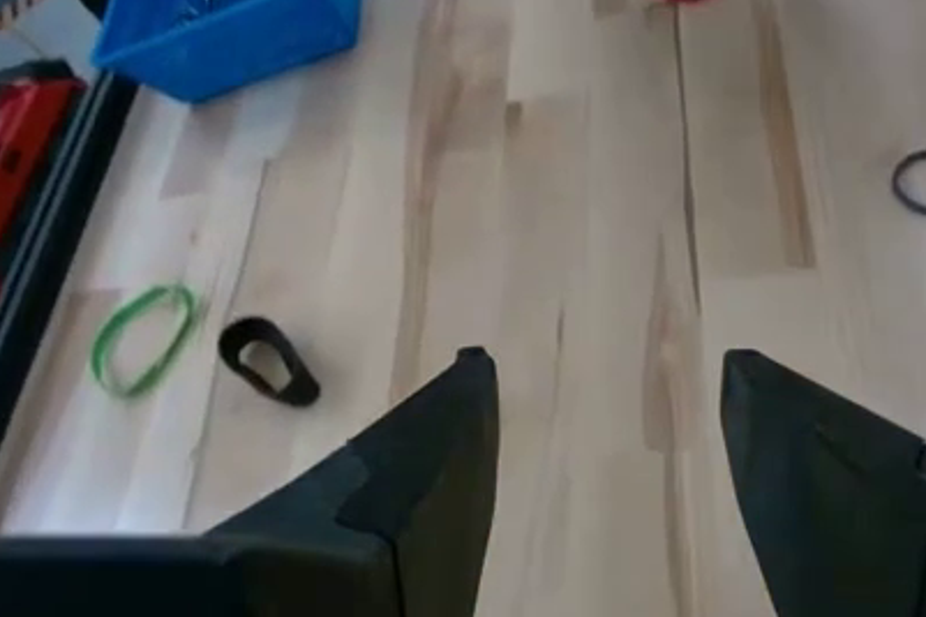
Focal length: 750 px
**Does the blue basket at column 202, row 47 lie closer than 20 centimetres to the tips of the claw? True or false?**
False.

